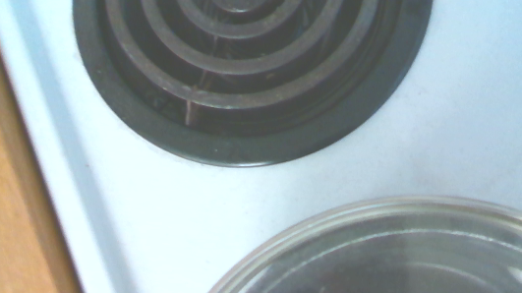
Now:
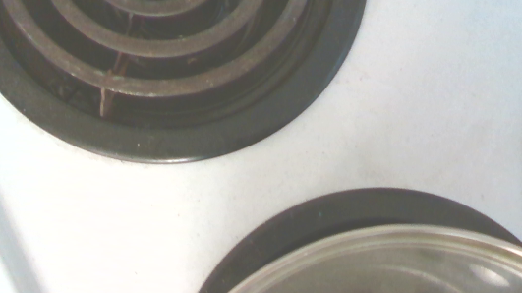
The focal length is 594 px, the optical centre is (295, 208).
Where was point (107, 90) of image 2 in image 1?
[192, 103]
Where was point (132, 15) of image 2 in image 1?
[217, 37]
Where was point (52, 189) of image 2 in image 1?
[144, 186]
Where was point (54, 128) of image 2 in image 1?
[148, 134]
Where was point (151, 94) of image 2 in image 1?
[229, 107]
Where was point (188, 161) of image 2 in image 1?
[257, 166]
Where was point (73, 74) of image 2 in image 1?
[165, 88]
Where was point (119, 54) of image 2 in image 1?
[204, 72]
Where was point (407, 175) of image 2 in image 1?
[459, 185]
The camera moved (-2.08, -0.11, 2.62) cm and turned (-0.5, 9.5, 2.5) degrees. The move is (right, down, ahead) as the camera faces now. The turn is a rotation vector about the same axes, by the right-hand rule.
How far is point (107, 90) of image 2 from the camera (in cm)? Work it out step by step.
Same point in image 1: (192, 103)
Lens distortion: small
Corrected for the turn = (192, 103) rotated by (0.5, -9.5, -2.5) degrees = (81, 100)
Parallax in x = 81 - 107 = -26 px
Pixels from centre = 81 - 295 = -214 px
Depth = (focal length * move right - pixels from centre * move ahead) / parallax = (594 * (-2.08) - (-214) * 2.62) / (-26) = (-1235.52 - (-560.68)) / (-26) = -674.84 / (-26) = 26.0 cm
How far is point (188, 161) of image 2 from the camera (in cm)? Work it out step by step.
Same point in image 1: (257, 166)
Lens distortion: small
Corrected for the turn = (257, 166) rotated by (0.5, -9.5, -2.5) degrees = (154, 164)
Parallax in x = 154 - 188 = -34 px
Pixels from centre = 154 - 295 = -141 px
Depth = (focal length * move right - pixels from centre * move ahead) / parallax = (594 * (-2.08) - (-141) * 2.62) / (-34) = (-1235.52 - (-369.42)) / (-34) = -866.1 / (-34) = 25.5 cm
